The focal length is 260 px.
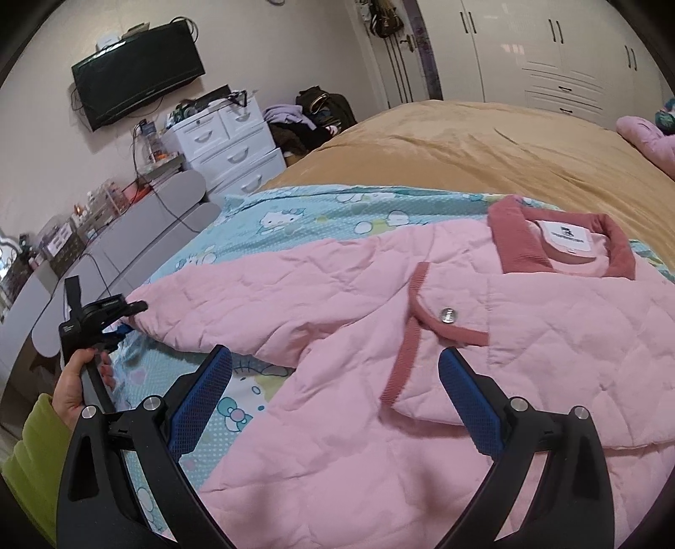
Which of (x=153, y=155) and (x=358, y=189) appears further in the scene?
(x=153, y=155)

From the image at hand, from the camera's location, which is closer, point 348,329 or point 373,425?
point 373,425

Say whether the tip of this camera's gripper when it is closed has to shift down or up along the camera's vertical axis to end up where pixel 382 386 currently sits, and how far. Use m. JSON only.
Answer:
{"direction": "down", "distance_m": 0.053}

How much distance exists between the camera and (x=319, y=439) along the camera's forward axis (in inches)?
6.82

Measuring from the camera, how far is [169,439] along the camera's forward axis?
0.054 m

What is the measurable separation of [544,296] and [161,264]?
1290 mm

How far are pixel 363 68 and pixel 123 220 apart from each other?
2955mm

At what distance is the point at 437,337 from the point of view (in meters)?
0.187

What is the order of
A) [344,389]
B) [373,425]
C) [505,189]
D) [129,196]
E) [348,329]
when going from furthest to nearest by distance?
[129,196], [505,189], [348,329], [344,389], [373,425]

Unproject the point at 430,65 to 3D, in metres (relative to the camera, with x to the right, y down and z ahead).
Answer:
(0.880, -1.965, 1.670)

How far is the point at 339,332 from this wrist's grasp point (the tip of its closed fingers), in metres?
0.109

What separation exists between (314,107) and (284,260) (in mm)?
1911

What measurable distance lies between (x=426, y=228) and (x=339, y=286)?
0.141m

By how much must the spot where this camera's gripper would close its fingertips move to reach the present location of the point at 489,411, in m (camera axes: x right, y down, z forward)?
(0.048, 0.006, -0.065)

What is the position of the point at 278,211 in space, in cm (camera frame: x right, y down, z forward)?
(-12.0, -13.9, 52.4)

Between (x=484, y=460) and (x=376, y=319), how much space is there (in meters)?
0.161

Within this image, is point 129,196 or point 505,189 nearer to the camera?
point 505,189

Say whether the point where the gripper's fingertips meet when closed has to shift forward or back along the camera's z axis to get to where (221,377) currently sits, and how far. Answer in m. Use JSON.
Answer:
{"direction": "back", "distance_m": 0.033}

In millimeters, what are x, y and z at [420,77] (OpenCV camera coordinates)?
(862, -2035, 1939)

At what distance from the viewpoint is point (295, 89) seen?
1.762 m

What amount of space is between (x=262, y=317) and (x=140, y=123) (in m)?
1.522

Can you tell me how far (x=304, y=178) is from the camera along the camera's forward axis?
63.4 centimetres

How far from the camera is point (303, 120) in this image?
146.3 cm

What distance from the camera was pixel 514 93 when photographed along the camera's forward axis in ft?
4.458

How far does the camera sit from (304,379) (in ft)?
0.705

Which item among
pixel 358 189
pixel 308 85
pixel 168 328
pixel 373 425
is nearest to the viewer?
pixel 373 425

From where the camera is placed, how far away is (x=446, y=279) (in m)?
0.219
